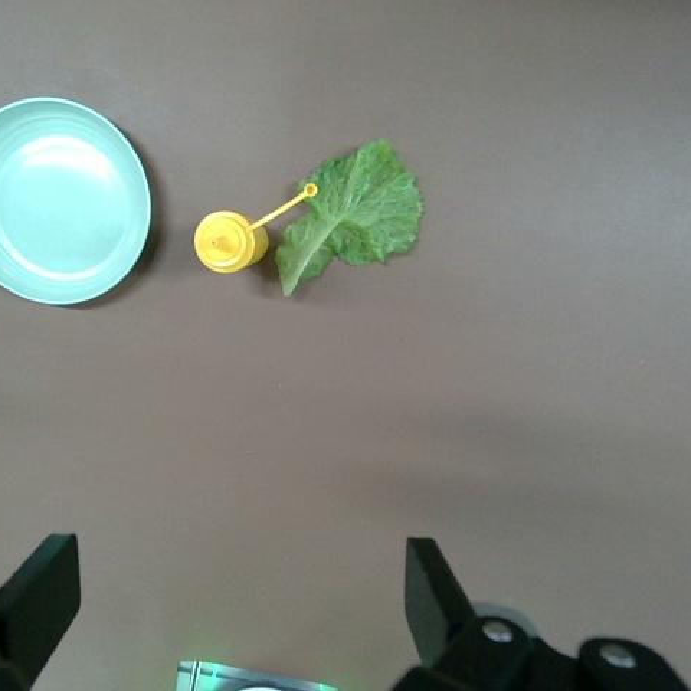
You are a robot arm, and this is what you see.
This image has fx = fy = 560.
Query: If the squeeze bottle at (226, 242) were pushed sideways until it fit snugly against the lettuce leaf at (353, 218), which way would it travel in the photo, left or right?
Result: right
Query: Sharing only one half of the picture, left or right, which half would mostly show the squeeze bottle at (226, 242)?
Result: left
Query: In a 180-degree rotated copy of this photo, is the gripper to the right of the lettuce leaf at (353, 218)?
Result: yes
